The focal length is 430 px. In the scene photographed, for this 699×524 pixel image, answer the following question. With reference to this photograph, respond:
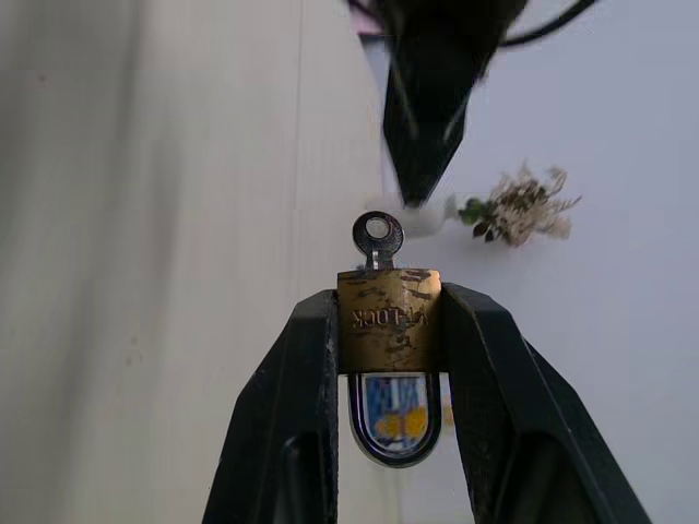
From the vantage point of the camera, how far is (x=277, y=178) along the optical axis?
1.208 feet

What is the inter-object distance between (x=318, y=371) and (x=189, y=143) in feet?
0.712

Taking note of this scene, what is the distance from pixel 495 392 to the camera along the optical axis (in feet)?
0.211

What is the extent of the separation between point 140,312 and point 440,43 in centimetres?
17.0

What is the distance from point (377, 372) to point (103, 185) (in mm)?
155

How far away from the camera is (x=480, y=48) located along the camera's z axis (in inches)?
3.88

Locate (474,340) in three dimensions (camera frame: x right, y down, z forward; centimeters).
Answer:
(2.3, 1.4, 7.5)

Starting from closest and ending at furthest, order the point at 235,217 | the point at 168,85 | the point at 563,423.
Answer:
the point at 563,423 → the point at 168,85 → the point at 235,217

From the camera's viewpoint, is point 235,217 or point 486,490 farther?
point 235,217

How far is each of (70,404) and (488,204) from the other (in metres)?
0.643

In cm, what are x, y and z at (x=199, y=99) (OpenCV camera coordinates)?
(-9.0, -9.9, 26.1)

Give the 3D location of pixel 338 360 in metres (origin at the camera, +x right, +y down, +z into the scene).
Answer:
(-0.001, 0.021, 0.091)

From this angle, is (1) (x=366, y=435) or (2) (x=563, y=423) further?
(1) (x=366, y=435)

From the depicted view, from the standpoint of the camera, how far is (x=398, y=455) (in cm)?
9.3

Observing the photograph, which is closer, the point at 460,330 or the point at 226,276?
the point at 460,330

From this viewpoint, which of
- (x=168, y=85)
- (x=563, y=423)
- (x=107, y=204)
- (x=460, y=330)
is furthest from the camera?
(x=168, y=85)

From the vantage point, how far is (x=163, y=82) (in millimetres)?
231

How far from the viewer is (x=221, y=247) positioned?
0.267 m

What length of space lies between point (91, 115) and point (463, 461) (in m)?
0.195

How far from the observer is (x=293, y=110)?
1.392ft

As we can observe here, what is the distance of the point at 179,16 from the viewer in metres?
0.252

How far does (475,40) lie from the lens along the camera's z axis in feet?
0.319

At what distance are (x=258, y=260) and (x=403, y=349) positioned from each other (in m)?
0.238
